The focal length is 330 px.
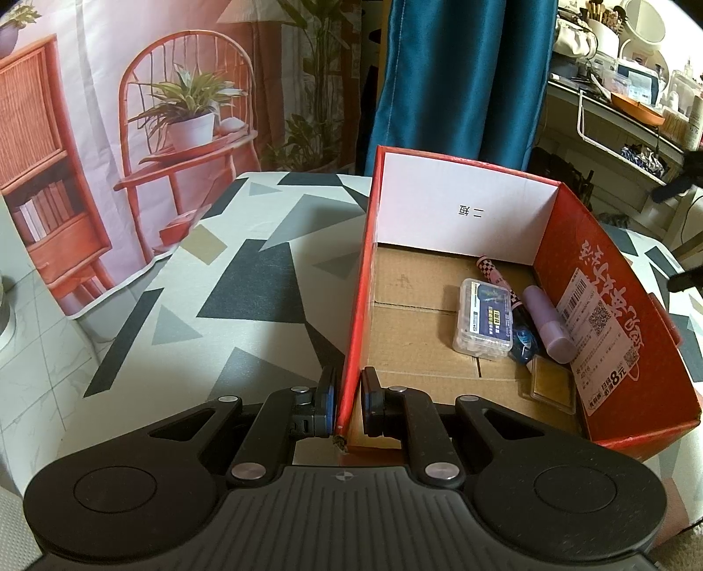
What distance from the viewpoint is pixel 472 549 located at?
0.124ft

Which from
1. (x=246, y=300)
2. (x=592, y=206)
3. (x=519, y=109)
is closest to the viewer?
(x=246, y=300)

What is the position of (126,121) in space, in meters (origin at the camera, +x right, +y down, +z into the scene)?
(-0.490, -0.395, 0.542)

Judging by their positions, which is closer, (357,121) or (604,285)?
(604,285)

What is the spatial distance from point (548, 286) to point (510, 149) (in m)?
0.483

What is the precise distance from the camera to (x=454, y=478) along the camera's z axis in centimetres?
5.6

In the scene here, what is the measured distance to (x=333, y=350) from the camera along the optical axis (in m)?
0.278

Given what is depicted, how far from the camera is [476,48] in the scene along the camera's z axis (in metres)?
0.479

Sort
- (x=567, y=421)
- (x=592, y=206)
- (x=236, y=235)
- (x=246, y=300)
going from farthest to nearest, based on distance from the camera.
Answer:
(x=592, y=206)
(x=236, y=235)
(x=246, y=300)
(x=567, y=421)

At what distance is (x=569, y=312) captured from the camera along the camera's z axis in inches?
10.18

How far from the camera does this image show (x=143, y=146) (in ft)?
1.999

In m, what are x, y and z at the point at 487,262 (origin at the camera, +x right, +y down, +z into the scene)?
(0.158, -0.037, 0.336)

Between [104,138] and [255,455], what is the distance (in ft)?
2.574

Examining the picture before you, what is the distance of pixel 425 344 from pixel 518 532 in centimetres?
23.6

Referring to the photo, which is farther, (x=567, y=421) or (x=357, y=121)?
(x=357, y=121)

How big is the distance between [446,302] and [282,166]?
845mm

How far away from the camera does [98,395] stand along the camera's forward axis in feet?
0.701

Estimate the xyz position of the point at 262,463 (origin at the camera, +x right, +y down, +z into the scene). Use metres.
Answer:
(-0.017, 0.035, 0.062)

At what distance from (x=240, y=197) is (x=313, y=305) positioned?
0.829ft

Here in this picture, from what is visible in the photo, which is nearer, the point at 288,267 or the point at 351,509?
the point at 351,509

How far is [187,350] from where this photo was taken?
0.261m

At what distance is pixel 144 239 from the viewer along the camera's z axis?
732 millimetres

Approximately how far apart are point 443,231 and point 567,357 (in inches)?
7.37
